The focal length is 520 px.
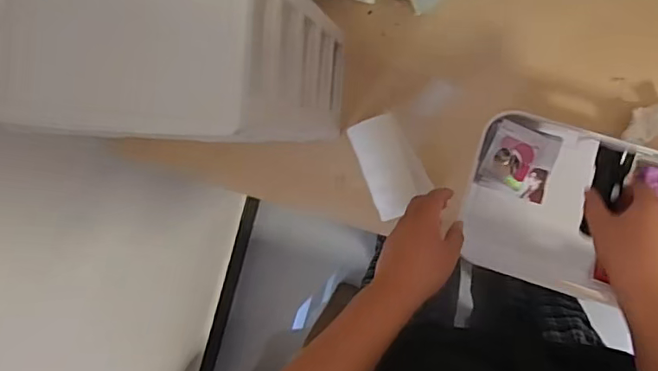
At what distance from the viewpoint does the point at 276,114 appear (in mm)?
452

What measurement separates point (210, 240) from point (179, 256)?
111 mm

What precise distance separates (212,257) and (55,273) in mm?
467

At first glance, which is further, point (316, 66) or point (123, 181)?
point (123, 181)

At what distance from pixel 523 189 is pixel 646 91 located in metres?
0.204

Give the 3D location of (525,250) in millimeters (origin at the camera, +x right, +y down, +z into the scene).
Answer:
(241, 79, 618)

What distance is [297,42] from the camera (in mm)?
498

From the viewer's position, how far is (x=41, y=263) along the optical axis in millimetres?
774

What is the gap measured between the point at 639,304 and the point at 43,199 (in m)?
0.696

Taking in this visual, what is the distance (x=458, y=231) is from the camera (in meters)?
0.514

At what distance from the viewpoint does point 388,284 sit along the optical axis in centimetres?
45.3

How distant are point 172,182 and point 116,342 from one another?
1.003ft

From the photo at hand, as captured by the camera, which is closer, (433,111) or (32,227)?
(433,111)

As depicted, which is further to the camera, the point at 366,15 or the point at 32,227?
the point at 32,227

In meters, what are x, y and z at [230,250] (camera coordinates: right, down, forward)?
(-0.229, 0.152, 1.323)

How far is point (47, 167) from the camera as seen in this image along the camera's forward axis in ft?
2.330

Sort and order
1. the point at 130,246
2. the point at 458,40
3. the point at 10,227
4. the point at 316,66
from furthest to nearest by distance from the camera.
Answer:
the point at 130,246 → the point at 10,227 → the point at 458,40 → the point at 316,66

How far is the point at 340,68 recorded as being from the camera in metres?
0.656

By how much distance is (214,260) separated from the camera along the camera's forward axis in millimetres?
1276

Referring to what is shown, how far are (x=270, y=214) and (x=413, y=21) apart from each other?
0.892m

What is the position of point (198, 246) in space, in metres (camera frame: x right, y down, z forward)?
(-0.269, 0.126, 1.173)

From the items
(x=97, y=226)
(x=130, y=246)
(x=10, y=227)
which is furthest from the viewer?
(x=130, y=246)

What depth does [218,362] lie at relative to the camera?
1.468 metres
